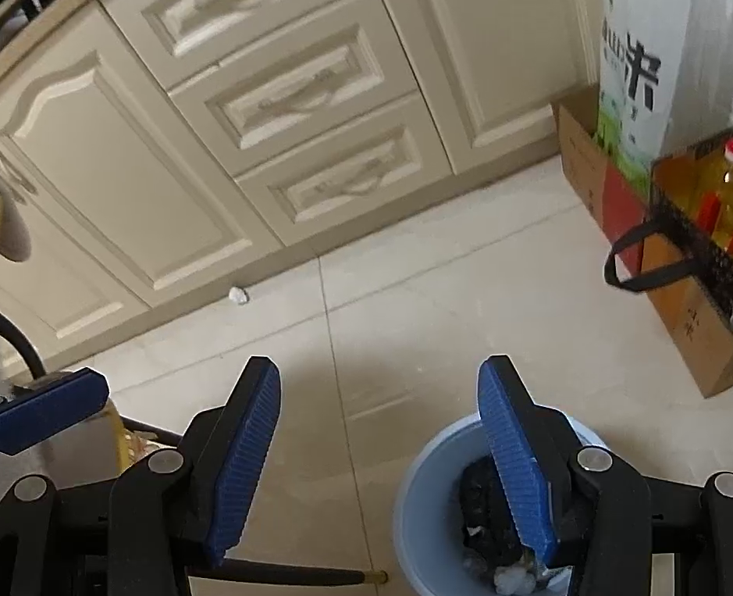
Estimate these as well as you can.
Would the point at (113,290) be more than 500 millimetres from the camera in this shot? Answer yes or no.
Yes
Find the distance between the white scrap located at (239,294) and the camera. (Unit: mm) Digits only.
1088
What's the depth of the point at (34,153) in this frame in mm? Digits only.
718
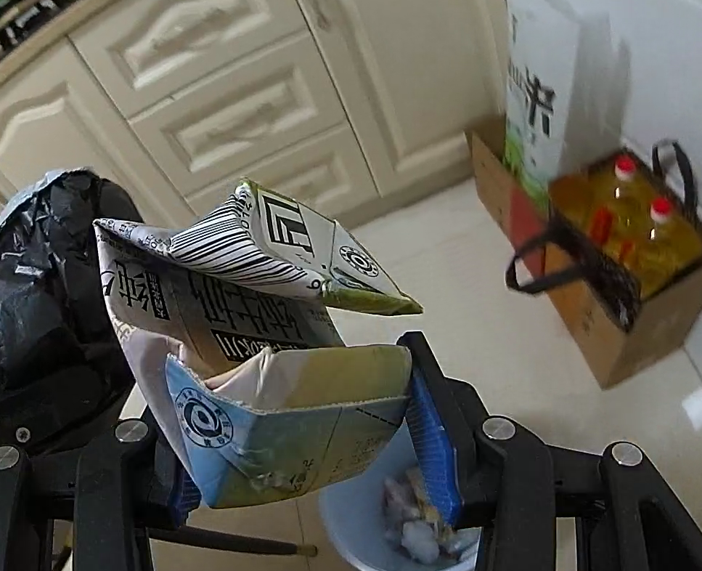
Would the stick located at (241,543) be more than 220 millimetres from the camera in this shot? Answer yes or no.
Yes
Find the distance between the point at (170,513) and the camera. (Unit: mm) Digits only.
69
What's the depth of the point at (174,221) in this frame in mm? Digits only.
930
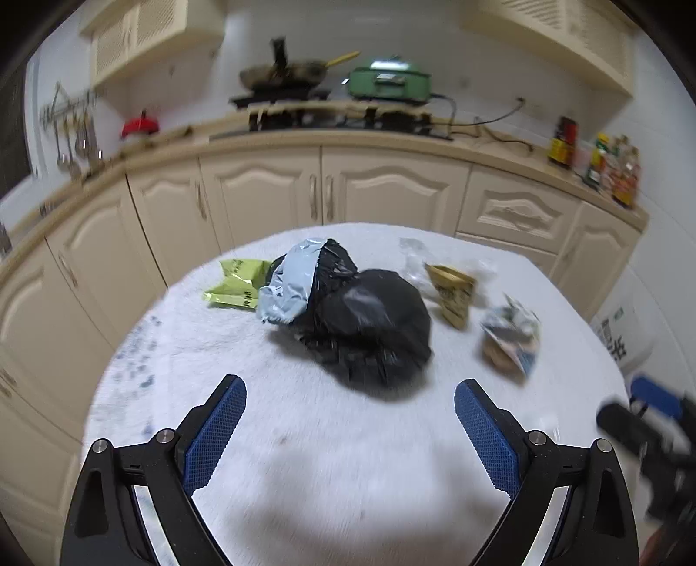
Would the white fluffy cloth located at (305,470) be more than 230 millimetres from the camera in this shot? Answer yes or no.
No
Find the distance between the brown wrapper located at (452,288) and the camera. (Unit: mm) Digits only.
220
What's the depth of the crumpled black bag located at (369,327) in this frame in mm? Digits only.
163
